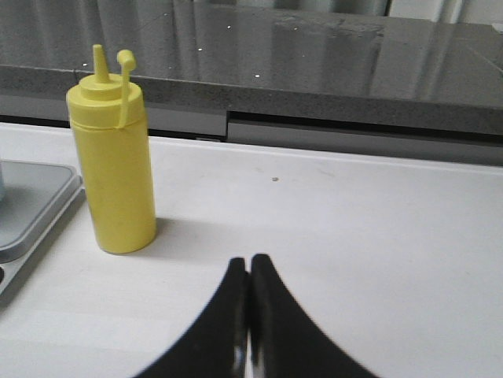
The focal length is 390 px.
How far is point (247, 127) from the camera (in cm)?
60.2
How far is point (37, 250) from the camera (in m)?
0.393
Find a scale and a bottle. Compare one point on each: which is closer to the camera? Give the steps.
Scale: pixel (41, 190), depth ≈ 41.7 cm
Bottle: pixel (107, 113), depth ≈ 31.0 cm
Depths: 31.0 < 41.7
Answer: bottle
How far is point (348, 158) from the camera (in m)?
0.583
